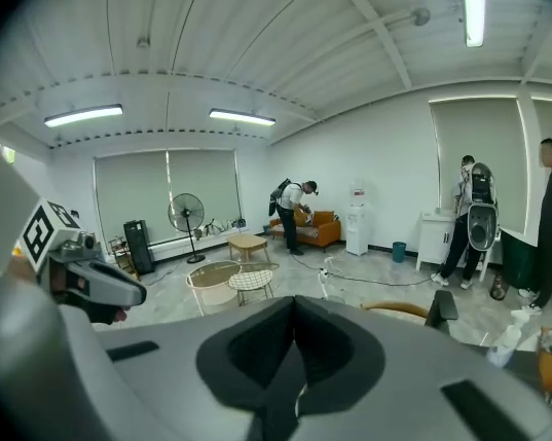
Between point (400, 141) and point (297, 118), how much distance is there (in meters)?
2.22

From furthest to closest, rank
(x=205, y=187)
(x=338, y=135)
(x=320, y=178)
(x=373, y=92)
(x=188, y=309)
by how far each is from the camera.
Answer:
(x=205, y=187) > (x=320, y=178) > (x=338, y=135) > (x=373, y=92) > (x=188, y=309)

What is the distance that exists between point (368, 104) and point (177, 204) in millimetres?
4144

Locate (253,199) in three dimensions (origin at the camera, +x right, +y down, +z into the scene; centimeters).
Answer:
(-64.9, -58.6, 439.9)

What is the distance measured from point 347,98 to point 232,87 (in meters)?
1.96

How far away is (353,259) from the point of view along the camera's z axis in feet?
7.60

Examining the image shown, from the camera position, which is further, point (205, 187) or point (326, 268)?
point (205, 187)

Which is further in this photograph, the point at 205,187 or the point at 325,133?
the point at 205,187

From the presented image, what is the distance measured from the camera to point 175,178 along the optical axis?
328.5cm

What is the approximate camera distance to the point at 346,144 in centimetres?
258.6

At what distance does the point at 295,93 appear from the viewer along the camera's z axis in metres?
2.14

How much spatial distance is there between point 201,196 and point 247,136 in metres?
2.04

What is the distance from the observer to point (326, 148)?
2.97 meters

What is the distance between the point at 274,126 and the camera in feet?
11.54

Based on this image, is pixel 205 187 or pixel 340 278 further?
pixel 205 187

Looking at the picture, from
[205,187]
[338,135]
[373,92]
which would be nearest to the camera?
[373,92]

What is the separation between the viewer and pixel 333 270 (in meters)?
2.09

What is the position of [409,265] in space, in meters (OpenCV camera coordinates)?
(1.935, 0.668, 1.731)

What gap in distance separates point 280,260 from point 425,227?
229.7 cm

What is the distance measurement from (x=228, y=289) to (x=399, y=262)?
2391mm

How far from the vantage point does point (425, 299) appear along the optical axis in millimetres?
1077

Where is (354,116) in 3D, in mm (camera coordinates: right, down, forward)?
(1405, -1951, 2340)

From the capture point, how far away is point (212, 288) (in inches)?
52.00
